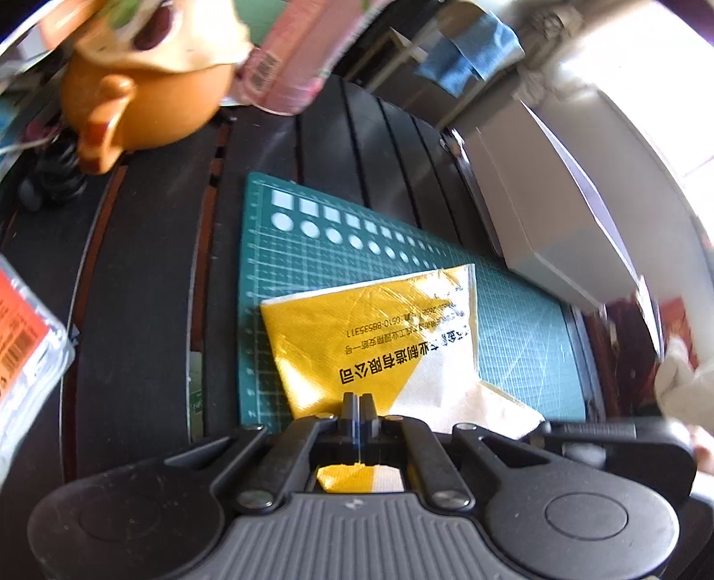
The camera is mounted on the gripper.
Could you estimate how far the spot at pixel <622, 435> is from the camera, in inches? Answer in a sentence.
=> In camera coordinates, the spot at pixel <622, 435> has a depth of 3.8 in.
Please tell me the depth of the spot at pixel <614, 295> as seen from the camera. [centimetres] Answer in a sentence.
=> The distance from the camera to the spot at pixel <614, 295> is 41.3 cm.
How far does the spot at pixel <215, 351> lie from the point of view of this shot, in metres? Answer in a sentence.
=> The distance from the camera to the spot at pixel <215, 351> is 0.144 m.
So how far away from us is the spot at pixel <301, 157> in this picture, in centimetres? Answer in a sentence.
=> From where the picture was taken, the spot at pixel <301, 157> is about 23.1 cm away.
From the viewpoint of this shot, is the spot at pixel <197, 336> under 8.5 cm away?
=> No.
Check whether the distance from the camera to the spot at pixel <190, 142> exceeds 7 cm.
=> Yes.
